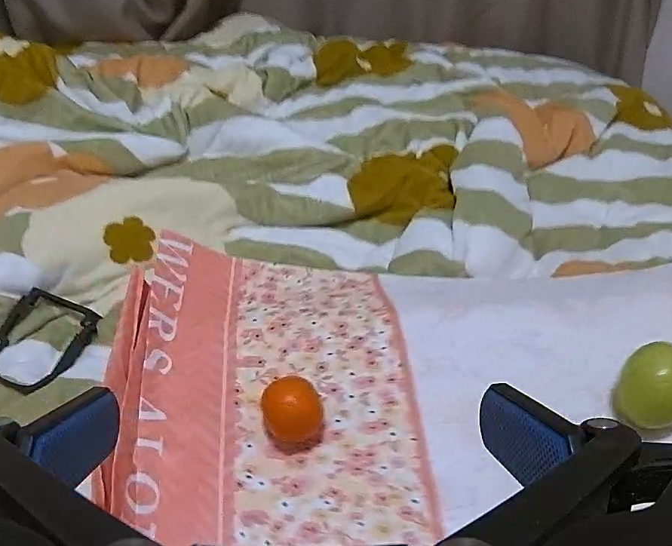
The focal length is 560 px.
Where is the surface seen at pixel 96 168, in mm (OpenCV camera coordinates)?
(-360, -157, 785)

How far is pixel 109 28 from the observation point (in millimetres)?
1158

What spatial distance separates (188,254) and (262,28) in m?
0.95

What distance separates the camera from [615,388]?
1.134ft

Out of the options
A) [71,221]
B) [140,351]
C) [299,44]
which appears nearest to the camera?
[140,351]

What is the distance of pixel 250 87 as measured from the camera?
1.00 metres

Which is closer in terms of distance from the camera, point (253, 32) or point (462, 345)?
point (462, 345)

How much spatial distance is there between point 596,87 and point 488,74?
0.26 metres

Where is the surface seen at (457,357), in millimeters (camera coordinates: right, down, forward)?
(80, 56, 362)

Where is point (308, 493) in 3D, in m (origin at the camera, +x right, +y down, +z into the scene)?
(-0.013, 0.119, 0.287)

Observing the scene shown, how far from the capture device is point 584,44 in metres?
1.43

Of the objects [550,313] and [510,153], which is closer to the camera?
[550,313]

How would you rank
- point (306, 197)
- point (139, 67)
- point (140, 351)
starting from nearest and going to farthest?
point (140, 351) → point (306, 197) → point (139, 67)

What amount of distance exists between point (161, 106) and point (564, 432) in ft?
2.99

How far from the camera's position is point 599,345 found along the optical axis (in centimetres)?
37.4

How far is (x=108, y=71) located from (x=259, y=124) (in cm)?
32.1

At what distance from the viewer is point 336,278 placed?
44.4 cm

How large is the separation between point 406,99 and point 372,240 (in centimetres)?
41.4

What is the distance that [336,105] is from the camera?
0.98 metres

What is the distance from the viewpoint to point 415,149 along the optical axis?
35.15 inches

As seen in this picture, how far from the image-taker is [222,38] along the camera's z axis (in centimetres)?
116.7

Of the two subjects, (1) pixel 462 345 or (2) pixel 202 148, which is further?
(2) pixel 202 148

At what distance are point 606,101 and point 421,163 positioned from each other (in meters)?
0.53
